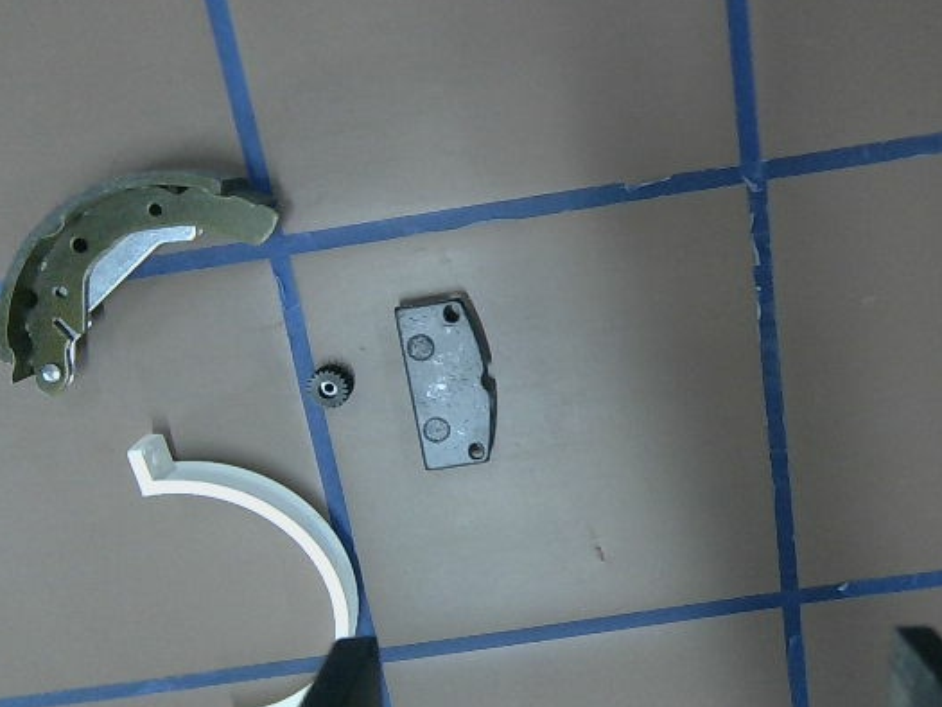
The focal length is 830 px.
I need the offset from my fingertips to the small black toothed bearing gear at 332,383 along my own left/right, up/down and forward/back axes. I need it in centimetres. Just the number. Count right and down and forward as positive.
[-13.2, -1.1, +26.6]

